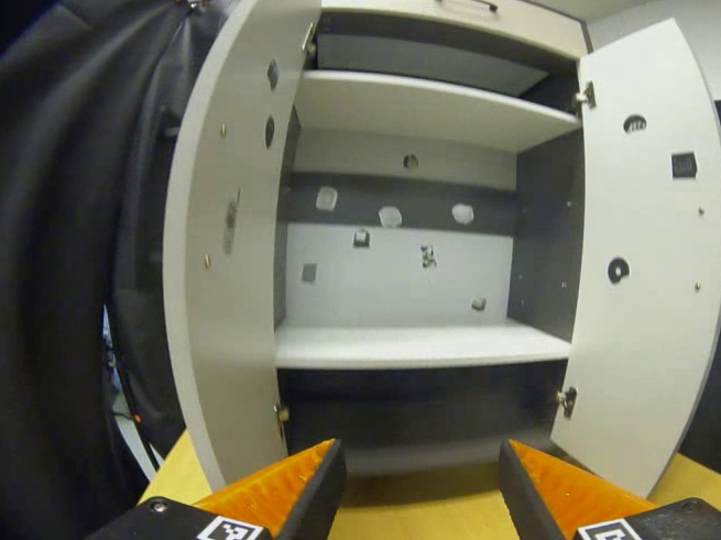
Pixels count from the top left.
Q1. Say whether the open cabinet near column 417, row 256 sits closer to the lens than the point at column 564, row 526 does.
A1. No

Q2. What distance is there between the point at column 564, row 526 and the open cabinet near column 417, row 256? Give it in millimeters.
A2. 636 mm

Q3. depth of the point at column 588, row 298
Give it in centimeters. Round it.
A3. 43 cm

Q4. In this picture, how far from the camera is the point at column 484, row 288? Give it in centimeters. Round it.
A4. 71 cm

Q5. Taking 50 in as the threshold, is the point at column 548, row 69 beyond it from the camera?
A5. No

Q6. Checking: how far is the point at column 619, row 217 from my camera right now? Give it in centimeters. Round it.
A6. 37 cm

